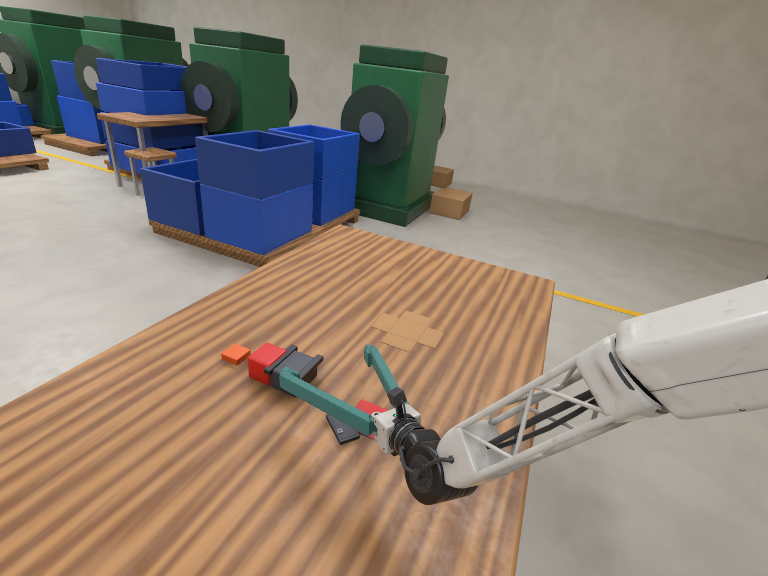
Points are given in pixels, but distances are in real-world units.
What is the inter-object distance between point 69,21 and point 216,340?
780.3 centimetres

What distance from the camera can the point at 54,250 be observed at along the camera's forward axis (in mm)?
3168

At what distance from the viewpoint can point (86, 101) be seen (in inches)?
221.96

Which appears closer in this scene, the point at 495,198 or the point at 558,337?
the point at 558,337

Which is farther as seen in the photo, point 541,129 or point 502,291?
point 541,129

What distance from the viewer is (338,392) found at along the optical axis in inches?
40.95

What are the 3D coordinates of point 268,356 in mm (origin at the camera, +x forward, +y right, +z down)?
(1027, -292, 173)

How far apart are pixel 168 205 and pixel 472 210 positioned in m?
3.632

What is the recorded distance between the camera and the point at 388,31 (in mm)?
6306

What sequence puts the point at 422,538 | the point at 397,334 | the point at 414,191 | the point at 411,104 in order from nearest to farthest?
the point at 422,538
the point at 397,334
the point at 411,104
the point at 414,191

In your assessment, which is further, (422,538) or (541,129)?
(541,129)

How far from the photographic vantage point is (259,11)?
700.8 cm

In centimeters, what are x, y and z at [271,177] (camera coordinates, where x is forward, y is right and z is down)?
(301.6, -83.7, -82.2)

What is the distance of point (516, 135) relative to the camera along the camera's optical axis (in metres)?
6.160

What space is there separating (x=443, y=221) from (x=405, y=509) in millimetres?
4331

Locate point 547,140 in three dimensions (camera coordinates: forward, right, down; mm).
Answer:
(6020, 2427, -2189)

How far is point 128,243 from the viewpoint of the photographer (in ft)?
11.218

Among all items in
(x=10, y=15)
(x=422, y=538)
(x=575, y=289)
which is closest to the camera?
(x=422, y=538)

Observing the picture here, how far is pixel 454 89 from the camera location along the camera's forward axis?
20.520 feet

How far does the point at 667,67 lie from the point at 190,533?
6.766m

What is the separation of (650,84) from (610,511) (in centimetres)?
567.0

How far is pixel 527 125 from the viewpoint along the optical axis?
6.048m

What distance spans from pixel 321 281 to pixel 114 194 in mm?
4081
